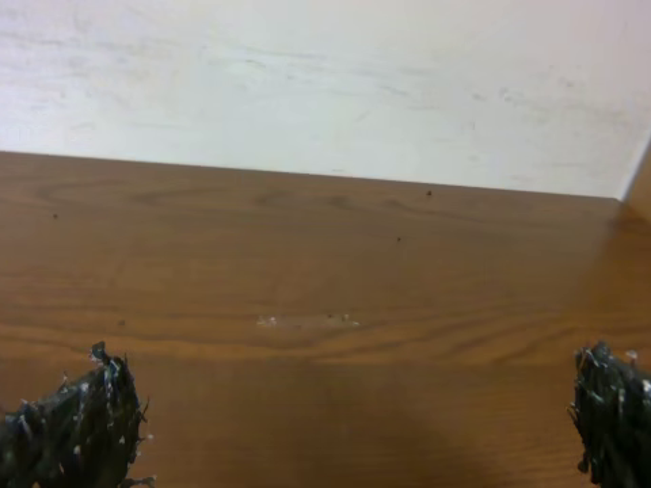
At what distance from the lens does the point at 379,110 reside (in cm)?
57.3

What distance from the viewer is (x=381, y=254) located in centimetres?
45.8

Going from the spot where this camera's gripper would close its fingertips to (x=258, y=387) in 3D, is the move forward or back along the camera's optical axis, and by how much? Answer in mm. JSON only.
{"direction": "forward", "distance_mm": 206}

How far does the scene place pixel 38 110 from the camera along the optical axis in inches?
21.56

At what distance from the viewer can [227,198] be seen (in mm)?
527

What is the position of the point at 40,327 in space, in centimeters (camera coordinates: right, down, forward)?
(-20.8, 6.1, 33.0)

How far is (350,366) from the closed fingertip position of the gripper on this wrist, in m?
0.235

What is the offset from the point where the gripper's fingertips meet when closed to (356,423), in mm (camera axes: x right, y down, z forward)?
(15, 81, 188)

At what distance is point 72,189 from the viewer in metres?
0.509

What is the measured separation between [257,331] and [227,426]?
0.279ft

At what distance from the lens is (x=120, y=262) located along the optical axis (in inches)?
15.95

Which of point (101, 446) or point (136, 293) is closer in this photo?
point (101, 446)

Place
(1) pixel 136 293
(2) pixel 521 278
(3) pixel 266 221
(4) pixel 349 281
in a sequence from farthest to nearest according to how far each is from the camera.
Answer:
1. (3) pixel 266 221
2. (2) pixel 521 278
3. (4) pixel 349 281
4. (1) pixel 136 293

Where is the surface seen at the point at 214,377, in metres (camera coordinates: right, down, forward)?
(-0.075, 0.091, 0.304)

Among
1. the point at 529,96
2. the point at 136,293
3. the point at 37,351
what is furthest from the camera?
the point at 529,96

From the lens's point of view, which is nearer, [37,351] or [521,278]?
[37,351]

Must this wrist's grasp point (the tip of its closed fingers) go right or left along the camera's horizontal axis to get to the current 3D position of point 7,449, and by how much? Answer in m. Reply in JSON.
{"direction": "left", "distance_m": 0.050}

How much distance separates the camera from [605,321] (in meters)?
0.395

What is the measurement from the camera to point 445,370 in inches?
12.91

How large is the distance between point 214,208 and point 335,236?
14.2cm

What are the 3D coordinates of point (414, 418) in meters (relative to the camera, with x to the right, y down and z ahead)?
(0.059, 0.116, 0.289)

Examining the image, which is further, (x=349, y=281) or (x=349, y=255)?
(x=349, y=255)

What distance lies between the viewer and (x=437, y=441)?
276mm

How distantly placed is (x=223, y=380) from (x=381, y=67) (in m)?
0.421

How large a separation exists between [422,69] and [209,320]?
40.6cm

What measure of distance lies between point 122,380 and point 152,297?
29.6cm

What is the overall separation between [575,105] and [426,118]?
21.1 cm
